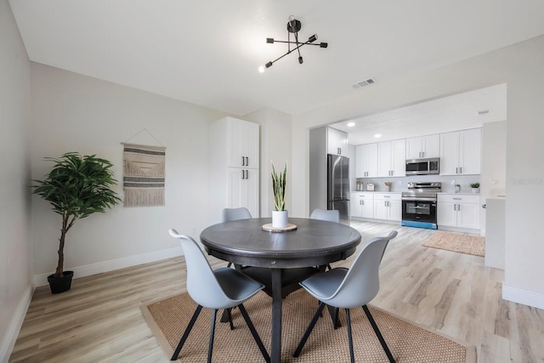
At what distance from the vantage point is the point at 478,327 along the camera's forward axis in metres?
1.77

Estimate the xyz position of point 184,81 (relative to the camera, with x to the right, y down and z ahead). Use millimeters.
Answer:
(-1181, -1346, 2943)

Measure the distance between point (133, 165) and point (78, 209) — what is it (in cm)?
92

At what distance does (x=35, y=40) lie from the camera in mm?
2117

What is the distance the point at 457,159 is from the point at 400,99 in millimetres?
4115

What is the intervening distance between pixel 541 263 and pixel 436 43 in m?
2.30

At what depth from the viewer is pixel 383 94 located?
3.00m

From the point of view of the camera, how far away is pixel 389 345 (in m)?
1.56

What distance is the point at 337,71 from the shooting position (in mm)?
2682

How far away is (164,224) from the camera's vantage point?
3.43 m

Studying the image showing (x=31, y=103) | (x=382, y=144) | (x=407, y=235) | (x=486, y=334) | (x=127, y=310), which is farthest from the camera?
(x=382, y=144)

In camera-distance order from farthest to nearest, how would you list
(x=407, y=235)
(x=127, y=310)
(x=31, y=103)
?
(x=407, y=235)
(x=31, y=103)
(x=127, y=310)

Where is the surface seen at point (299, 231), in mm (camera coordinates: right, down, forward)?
(223, 404, 1769)

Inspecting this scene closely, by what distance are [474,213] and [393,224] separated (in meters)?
1.82

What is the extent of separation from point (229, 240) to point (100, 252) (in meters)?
2.44

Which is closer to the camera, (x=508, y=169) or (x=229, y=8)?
(x=229, y=8)

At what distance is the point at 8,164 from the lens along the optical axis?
167cm

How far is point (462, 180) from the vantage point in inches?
228

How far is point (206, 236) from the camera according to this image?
1.59m

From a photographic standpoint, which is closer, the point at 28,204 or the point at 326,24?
the point at 326,24

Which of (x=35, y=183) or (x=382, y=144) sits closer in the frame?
(x=35, y=183)

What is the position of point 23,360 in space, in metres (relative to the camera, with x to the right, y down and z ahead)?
(-1.62, 1.17, 1.43)

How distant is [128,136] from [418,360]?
3.87m
